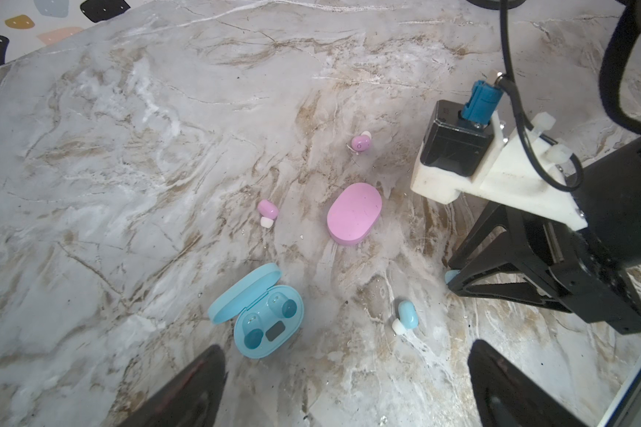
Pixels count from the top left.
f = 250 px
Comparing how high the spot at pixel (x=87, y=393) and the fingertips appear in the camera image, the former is lower.
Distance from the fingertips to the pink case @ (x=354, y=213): 14.3 cm.
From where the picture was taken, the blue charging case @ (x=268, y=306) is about 20.5 cm away.
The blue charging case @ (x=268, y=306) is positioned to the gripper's left.
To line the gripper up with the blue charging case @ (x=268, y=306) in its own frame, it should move 6.2 cm to the left and 6.6 cm down.
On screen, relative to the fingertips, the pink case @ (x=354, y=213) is higher.
